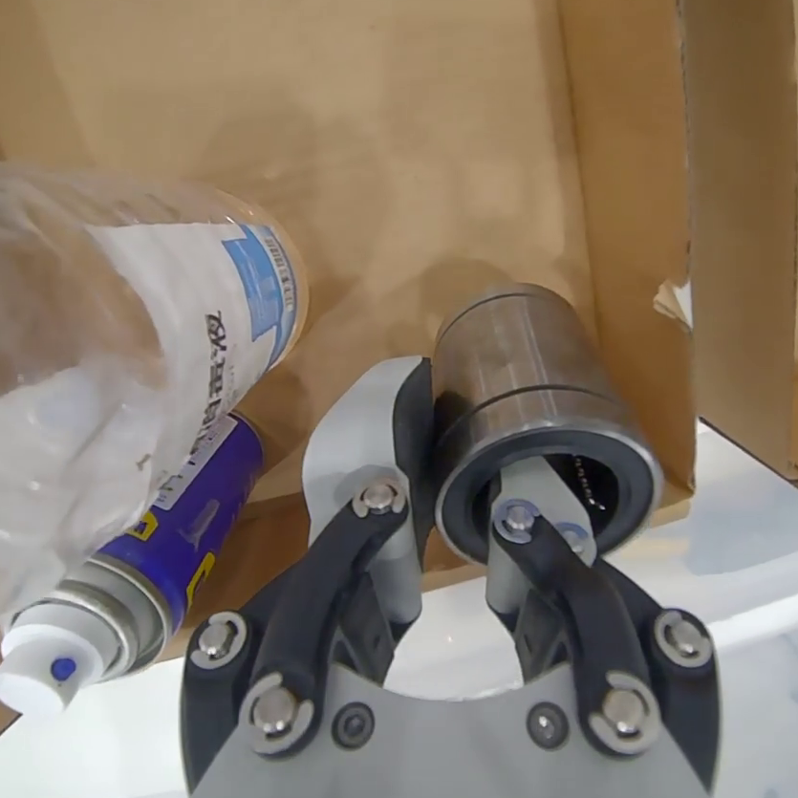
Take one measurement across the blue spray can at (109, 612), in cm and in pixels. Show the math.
Actual size ≈ 10.6 cm
Edges: (10, 708), (262, 467)
Apparent size = √((262 − 10)² + (708 − 467)²) = 349 px
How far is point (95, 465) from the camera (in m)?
0.060
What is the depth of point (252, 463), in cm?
18.1
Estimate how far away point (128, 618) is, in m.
0.104
